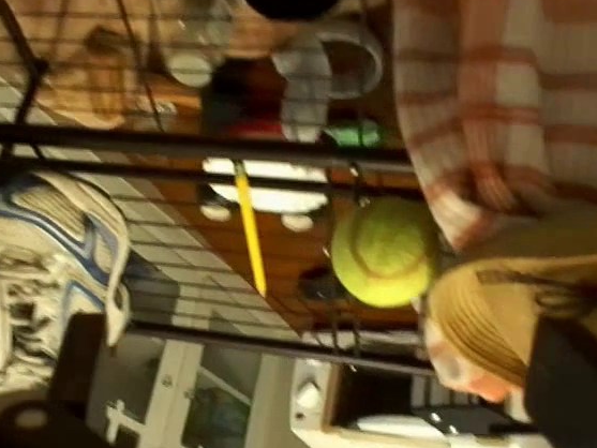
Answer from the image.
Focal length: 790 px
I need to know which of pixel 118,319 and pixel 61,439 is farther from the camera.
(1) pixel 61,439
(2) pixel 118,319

2

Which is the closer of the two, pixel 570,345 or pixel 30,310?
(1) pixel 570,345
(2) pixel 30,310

1

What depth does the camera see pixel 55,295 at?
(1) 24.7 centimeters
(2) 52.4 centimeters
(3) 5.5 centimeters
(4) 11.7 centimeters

2

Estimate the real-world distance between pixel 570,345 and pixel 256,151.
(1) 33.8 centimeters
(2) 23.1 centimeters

1

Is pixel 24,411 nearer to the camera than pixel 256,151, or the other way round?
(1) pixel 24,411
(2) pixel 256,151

1

